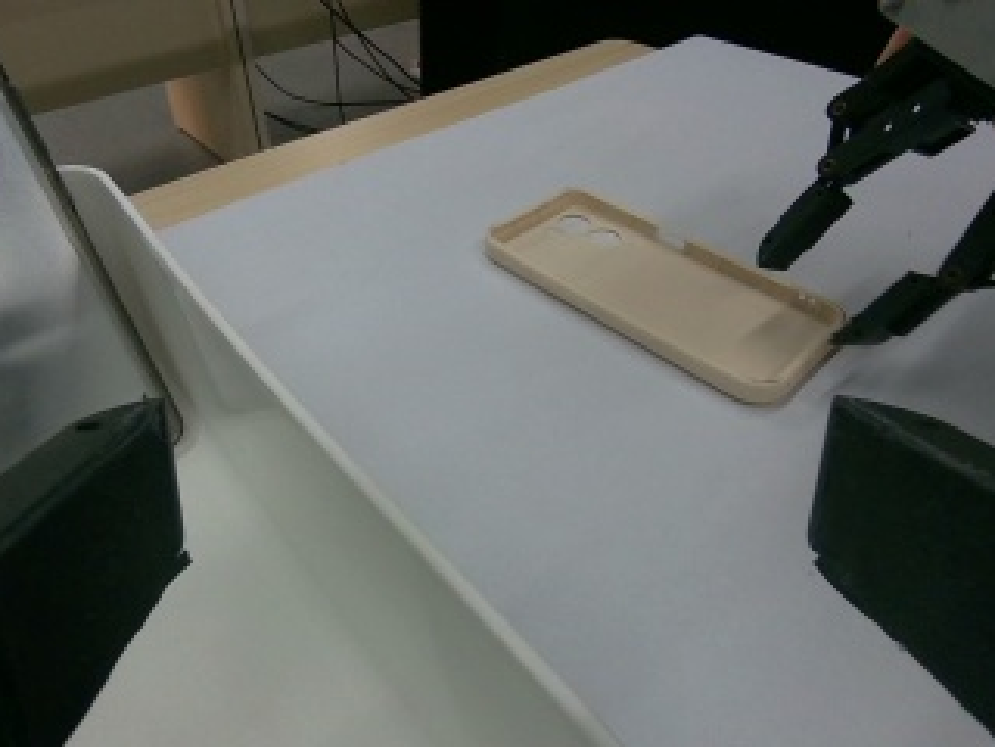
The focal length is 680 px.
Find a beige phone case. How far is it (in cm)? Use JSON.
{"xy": [660, 287], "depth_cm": 34.1}
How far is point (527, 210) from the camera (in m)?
0.382
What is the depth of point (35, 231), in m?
0.231
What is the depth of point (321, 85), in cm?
222.8
